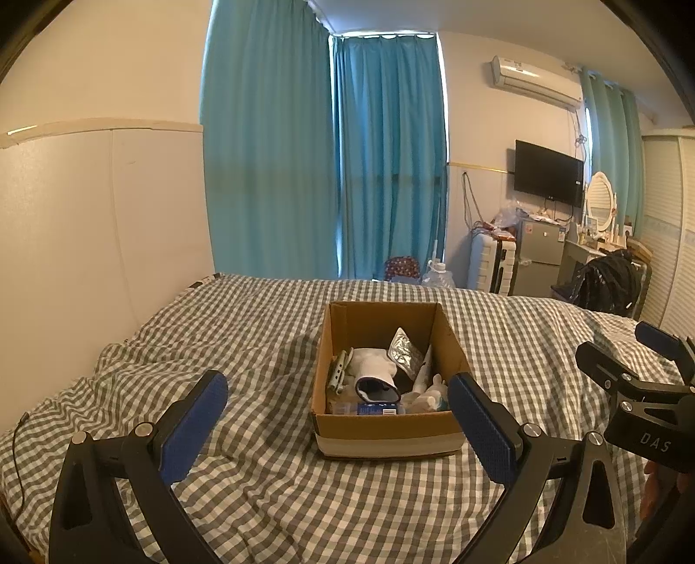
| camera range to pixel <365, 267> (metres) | 2.406 |
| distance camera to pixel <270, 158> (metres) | 1.120 |
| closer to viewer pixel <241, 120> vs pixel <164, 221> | pixel <164, 221> |
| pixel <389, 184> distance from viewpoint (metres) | 2.091 |
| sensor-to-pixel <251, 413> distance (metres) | 0.319 |
